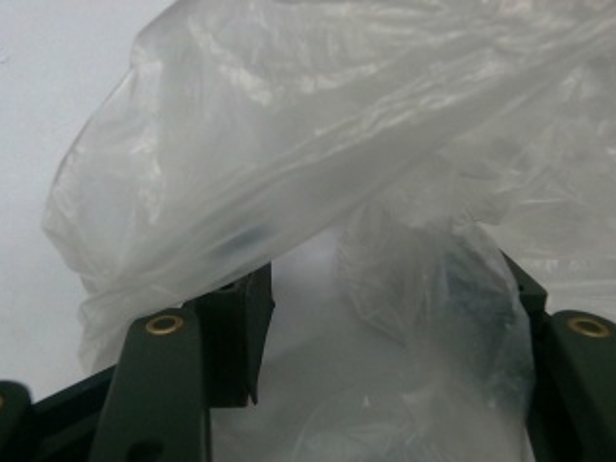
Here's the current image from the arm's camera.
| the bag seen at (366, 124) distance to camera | 11.4 centimetres |
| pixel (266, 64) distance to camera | 12.5 centimetres |
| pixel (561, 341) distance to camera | 6.2 centimetres |
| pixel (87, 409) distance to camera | 6.3 centimetres |
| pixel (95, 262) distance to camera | 9.7 centimetres |
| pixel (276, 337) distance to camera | 9.7 centimetres |
